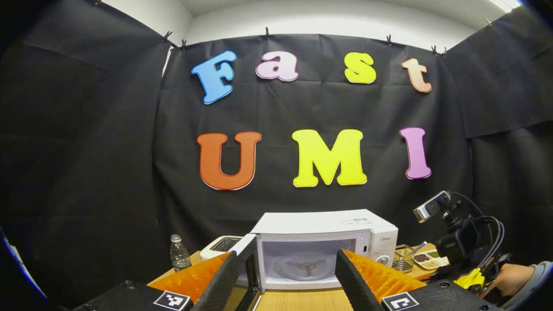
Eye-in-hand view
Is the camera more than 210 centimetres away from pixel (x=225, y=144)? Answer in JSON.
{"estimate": false}

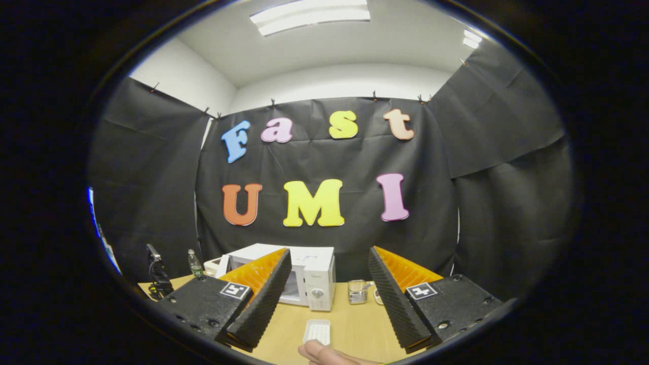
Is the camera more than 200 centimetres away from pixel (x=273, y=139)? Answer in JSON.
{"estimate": false}

